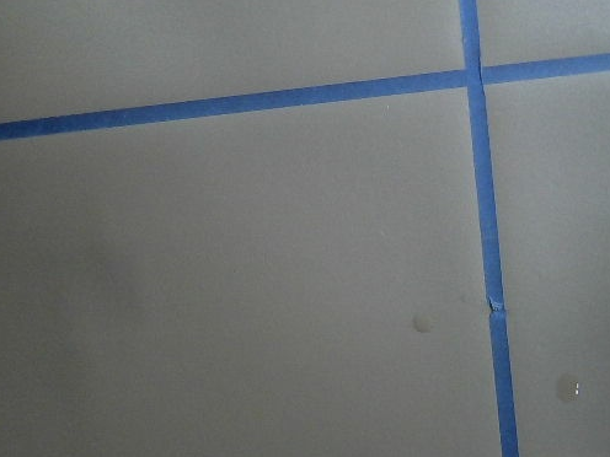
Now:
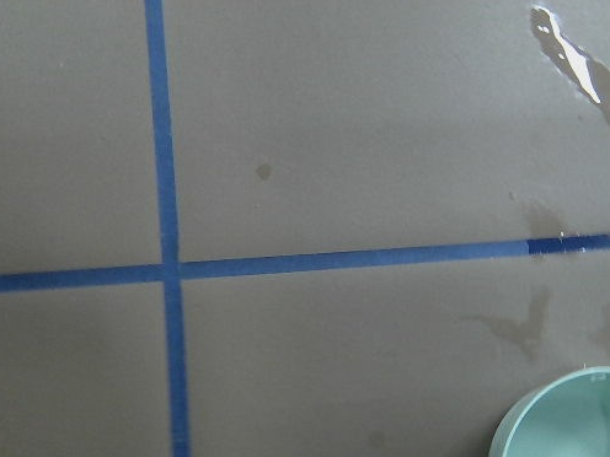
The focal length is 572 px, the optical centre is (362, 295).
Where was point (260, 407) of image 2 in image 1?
[563, 206]
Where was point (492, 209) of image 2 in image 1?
out of view
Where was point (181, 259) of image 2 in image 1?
[483, 64]
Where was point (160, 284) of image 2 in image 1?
[464, 89]
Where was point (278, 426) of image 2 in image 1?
[581, 225]
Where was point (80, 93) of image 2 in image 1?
out of view
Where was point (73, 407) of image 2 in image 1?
[394, 208]
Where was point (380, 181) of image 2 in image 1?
out of view
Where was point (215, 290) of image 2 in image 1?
[518, 93]
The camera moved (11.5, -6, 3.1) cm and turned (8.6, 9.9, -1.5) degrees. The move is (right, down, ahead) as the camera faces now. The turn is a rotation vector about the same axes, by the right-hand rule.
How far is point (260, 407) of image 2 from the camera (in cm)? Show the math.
In image 1: (563, 206)
Lens distortion: small
With the camera's turn undone = (563, 206) rotated by (-8.6, -9.9, 1.5) degrees = (457, 298)
Parallax in x = 457 - 260 = 197 px
Pixels from centre = 457 - 362 = 95 px
Depth = (focal length × move right - pixels from centre × move ahead) / parallax = (572 × 11.5 - 95 × 3.1) / 197 = (6578 - 294.5) / 197 = 6283.5 / 197 = 31.9 cm
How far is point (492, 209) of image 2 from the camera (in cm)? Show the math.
In image 1: out of view, so can't triangulate
Estimated depth ≈ 35.1 cm
